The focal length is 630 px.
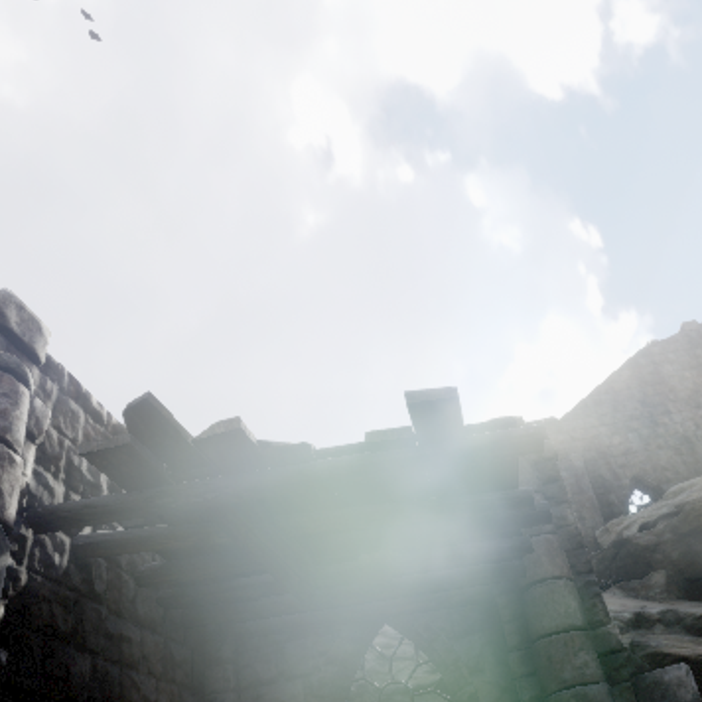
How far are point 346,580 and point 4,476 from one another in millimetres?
3456

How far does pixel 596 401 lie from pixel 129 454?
22.3m

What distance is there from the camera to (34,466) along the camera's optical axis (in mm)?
6022

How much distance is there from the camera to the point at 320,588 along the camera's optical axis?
7.35 meters

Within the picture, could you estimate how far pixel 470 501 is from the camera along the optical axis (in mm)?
5498

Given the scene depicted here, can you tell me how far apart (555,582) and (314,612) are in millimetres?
3130

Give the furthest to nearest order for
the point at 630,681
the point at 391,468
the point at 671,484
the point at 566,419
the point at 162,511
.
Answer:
the point at 566,419, the point at 671,484, the point at 630,681, the point at 162,511, the point at 391,468

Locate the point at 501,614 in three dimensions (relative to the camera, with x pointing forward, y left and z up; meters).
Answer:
(7.26, -1.85, -3.26)

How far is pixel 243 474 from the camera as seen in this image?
5112 mm

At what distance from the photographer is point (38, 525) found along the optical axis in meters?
5.36

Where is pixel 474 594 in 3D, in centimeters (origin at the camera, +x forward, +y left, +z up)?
(757, -156, -311)

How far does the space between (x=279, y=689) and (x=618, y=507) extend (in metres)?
17.0

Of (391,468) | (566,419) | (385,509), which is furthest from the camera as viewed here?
(566,419)

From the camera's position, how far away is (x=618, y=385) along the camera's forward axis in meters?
24.3

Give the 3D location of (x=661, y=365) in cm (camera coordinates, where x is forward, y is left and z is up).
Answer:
(2460, -1281, -60)

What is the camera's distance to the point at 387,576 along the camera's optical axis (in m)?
6.53

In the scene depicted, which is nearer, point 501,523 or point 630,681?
point 501,523

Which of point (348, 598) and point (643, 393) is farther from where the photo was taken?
point (643, 393)

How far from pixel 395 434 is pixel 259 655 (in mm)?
4821

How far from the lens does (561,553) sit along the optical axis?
735 centimetres

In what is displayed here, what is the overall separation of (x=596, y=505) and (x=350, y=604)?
16268 mm

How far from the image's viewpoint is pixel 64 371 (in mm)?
6928

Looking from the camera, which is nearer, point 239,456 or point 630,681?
point 239,456
